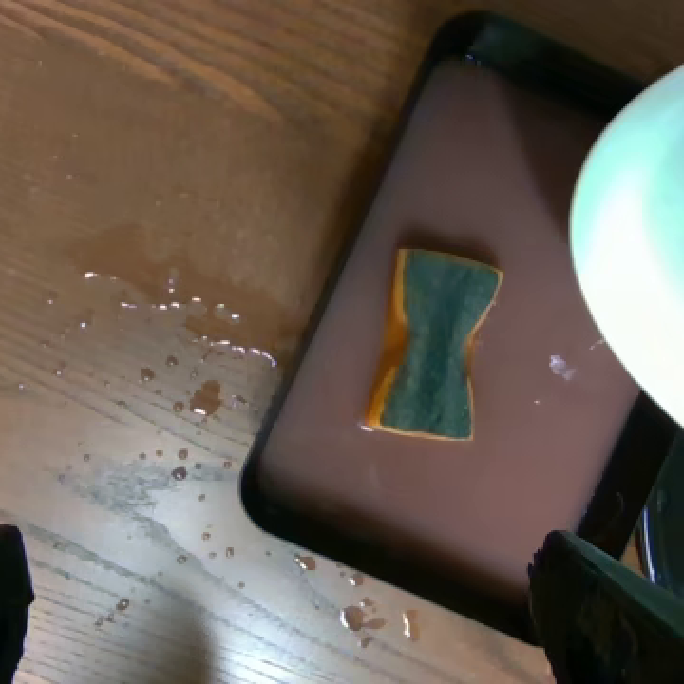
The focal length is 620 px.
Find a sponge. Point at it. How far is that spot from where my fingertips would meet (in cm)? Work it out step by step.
Where the fingertips would meet: at (276, 560), depth ≈ 9.5 cm
Sponge: at (443, 287), depth ≈ 30.5 cm
Forward = object depth - fingertip depth = 30.5 - 9.5 = 21.0 cm
Right of the fingertips ≈ 8.1 cm
Down from the fingertips ≈ -6.1 cm
Straight-line distance = √(forward² + right² + down²) = √(21.0² + 8.1² + (-6.1)²) = 23.3 cm
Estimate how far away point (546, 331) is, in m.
0.331
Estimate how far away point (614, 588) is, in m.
0.074
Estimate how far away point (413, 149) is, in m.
0.328
